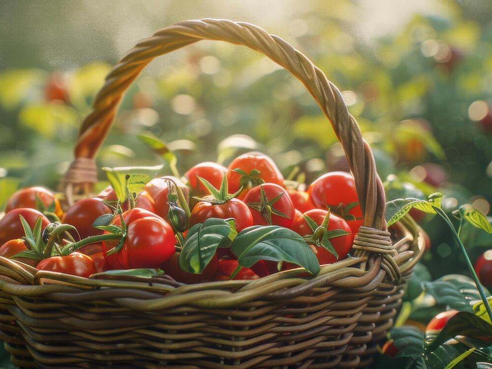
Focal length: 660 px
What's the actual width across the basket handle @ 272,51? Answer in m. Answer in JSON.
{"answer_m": 0.229}
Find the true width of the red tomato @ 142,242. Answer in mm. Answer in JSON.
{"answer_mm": 57}
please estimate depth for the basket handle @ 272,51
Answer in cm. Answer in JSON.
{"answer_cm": 55.5}
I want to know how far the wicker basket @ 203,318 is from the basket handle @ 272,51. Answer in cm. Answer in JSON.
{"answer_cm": 23.3}
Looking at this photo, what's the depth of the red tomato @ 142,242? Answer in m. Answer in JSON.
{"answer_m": 0.512}
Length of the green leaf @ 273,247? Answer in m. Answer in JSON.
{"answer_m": 0.062}
